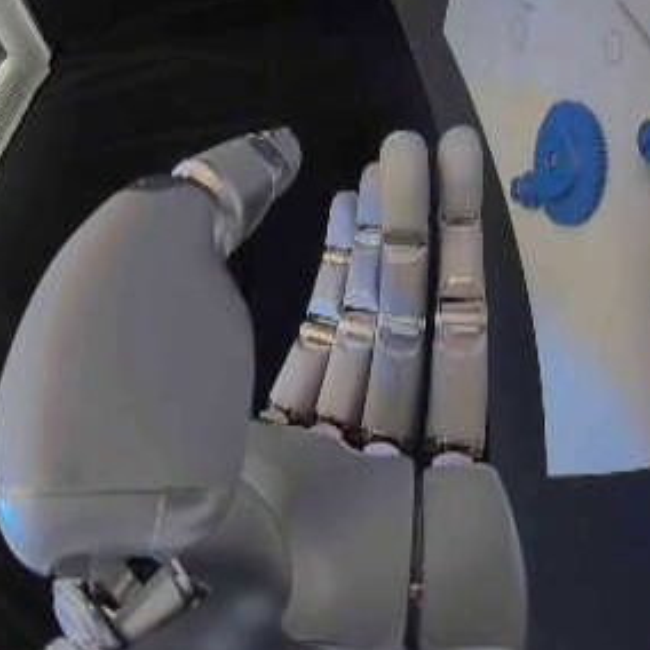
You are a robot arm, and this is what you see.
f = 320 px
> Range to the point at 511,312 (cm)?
Approximately 26.8cm
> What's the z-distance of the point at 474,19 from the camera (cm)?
Approximately 25.3cm
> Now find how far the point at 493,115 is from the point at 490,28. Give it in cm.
Approximately 6.9cm
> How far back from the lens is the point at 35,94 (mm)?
Approximately 719mm
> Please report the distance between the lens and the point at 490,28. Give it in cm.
Approximately 23.0cm
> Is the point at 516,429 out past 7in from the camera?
Yes
